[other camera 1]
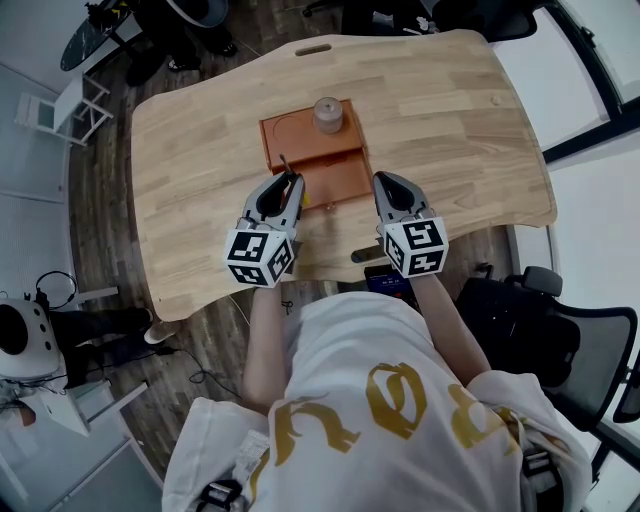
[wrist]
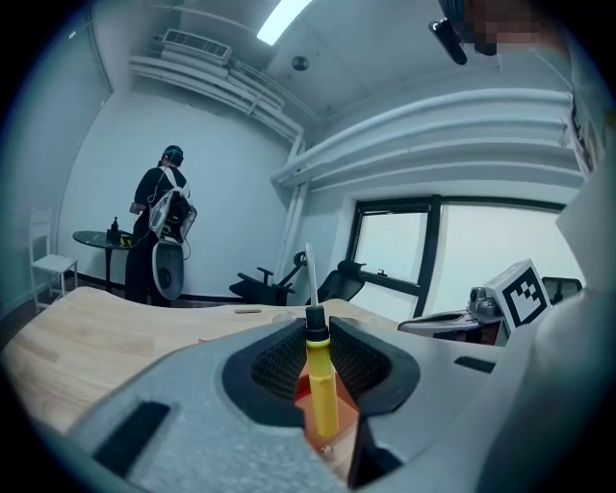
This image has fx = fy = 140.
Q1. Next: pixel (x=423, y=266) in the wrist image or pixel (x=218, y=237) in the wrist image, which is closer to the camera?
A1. pixel (x=423, y=266) in the wrist image

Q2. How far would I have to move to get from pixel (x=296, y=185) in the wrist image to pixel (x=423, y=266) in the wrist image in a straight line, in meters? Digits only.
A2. 1.89

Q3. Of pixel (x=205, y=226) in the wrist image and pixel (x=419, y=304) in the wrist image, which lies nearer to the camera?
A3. pixel (x=419, y=304) in the wrist image

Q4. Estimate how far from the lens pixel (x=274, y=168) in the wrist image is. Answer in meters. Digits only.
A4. 2.13

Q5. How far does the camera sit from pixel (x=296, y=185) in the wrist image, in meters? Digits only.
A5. 2.07

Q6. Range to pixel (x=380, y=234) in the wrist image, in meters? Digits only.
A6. 1.54

